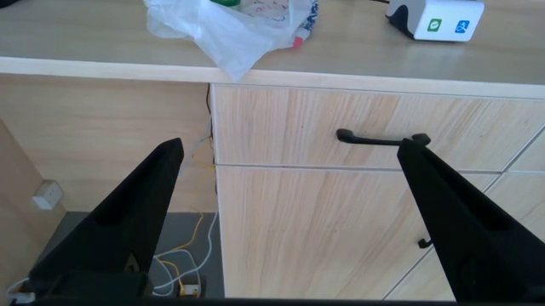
What distance separates the drawers at pixel (341, 119) from the camera?
Approx. 35.2 cm
How far does the surface at (44, 14) lie from the point of view of this shot?
Approx. 40.1 cm
How far is the drawers at pixel (341, 119) away from the surface at (98, 36)?
Approx. 32.0 cm
What distance is the surface at (386, 92) from the camera at?
Approx. 32.7 cm
Which is closer: the surface at (98, 36), the surface at (244, 269)?
The surface at (98, 36)
The surface at (470, 141) is how far from the camera?
Approx. 38.7 cm
Which one is more distant from the lens: the surface at (236, 292) or the surface at (476, 121)?
The surface at (236, 292)
